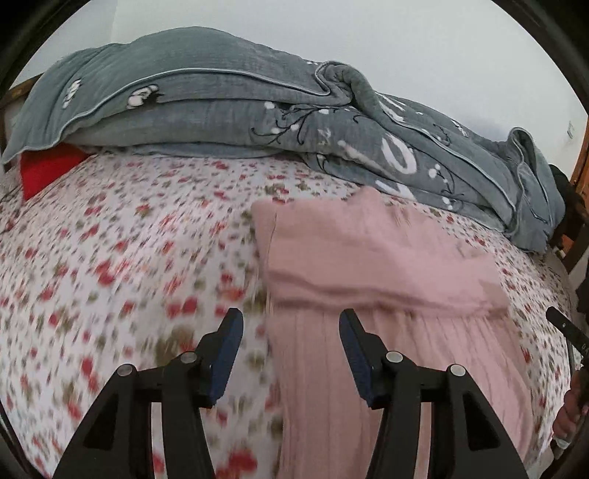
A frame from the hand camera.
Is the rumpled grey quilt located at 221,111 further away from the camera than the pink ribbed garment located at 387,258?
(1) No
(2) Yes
2
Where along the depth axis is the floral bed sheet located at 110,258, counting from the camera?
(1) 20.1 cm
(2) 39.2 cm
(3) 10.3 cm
1
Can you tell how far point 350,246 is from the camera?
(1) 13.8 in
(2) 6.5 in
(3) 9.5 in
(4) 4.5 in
3
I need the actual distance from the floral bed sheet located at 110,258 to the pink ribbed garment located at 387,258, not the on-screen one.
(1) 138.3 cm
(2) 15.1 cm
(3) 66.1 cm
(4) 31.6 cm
4
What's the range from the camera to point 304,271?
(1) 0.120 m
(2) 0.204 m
2
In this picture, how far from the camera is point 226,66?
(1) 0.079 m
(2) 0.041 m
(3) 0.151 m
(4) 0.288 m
4
